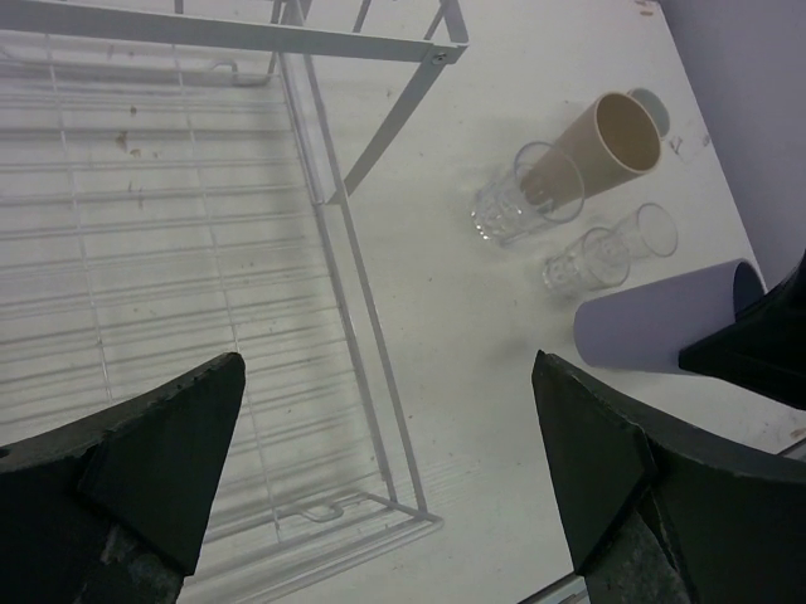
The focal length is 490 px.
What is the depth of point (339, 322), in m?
0.441
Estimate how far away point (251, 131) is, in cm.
45.0
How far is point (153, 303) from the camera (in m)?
0.381
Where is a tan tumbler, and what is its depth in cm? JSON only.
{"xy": [631, 150], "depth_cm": 51.0}
